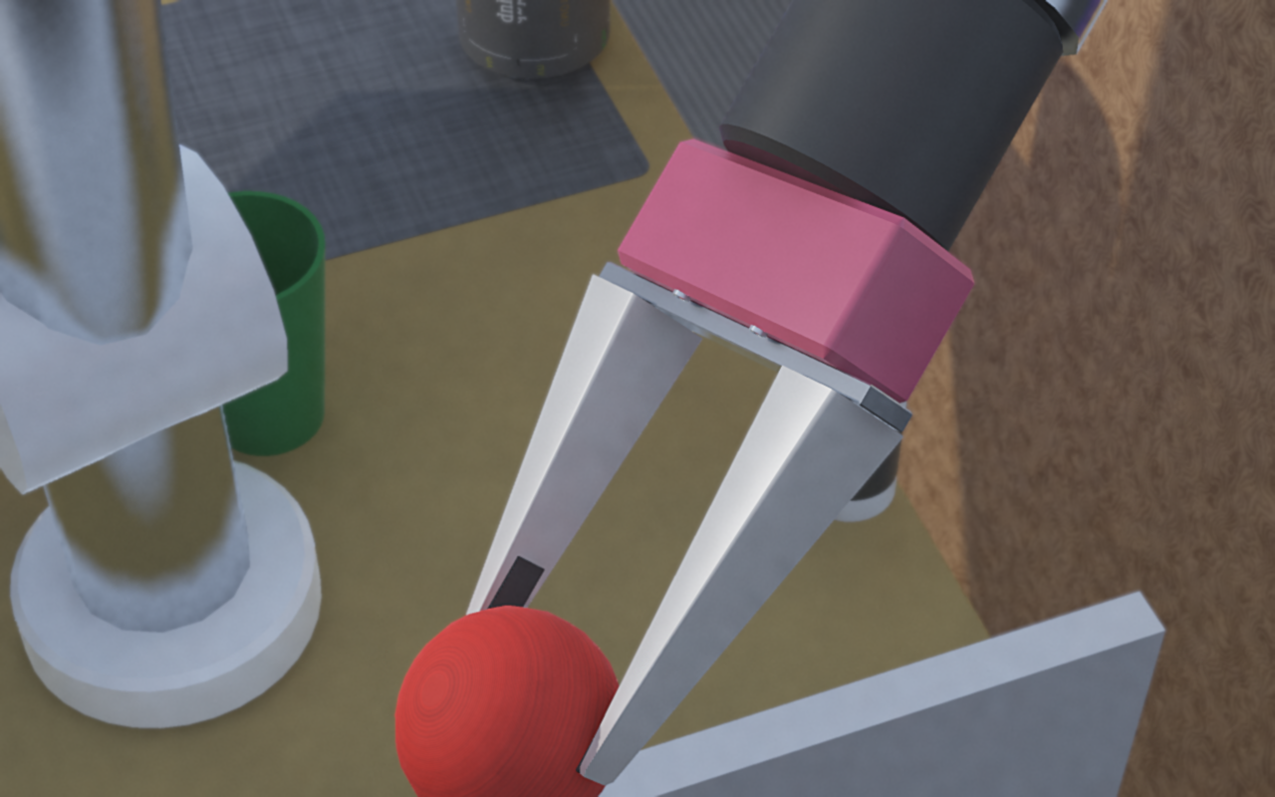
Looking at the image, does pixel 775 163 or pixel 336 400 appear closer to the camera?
pixel 775 163

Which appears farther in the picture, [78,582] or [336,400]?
[336,400]

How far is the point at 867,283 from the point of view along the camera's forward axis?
561mm

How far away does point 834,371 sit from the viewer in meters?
0.57

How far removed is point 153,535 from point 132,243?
168 millimetres

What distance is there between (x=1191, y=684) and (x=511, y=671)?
36.75 inches

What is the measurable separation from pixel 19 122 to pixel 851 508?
45.4 cm

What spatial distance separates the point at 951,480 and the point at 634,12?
0.84 meters

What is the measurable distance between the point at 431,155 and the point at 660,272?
0.62 meters

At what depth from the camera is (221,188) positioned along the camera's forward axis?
85.0 centimetres

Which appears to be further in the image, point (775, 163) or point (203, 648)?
point (203, 648)

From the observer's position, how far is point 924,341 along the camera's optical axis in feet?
1.90

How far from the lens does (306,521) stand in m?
1.00

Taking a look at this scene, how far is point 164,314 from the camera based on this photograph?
2.735ft

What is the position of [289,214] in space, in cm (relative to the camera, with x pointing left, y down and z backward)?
(16.0, -8.4, -103.2)

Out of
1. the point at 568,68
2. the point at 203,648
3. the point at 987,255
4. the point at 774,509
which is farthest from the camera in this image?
the point at 987,255

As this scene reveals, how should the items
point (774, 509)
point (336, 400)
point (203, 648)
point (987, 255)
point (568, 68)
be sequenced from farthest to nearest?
1. point (987, 255)
2. point (568, 68)
3. point (336, 400)
4. point (203, 648)
5. point (774, 509)

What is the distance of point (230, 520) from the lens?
94.9 centimetres

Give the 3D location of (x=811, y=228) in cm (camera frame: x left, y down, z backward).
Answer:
(-4.5, -4.4, -58.1)

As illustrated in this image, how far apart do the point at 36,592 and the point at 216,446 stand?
12.5 cm

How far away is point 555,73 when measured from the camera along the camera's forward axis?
1.25 meters

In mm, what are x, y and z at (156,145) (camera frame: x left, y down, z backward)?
(163, -86, -766)

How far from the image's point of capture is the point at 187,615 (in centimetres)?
95.8
